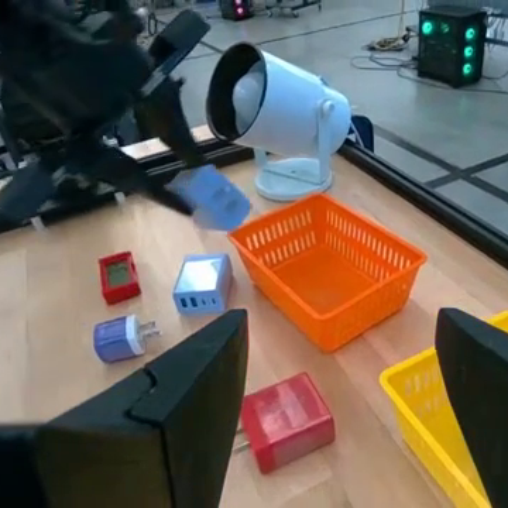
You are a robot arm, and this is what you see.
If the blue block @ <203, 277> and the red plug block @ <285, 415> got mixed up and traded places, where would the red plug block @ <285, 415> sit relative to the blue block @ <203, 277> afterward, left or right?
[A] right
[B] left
[B]
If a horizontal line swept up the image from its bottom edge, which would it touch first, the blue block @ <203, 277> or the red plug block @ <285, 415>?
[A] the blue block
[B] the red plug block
[B]
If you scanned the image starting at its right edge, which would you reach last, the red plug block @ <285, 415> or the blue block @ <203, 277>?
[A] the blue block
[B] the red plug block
[A]
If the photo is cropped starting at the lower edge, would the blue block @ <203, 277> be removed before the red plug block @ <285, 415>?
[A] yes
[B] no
[B]
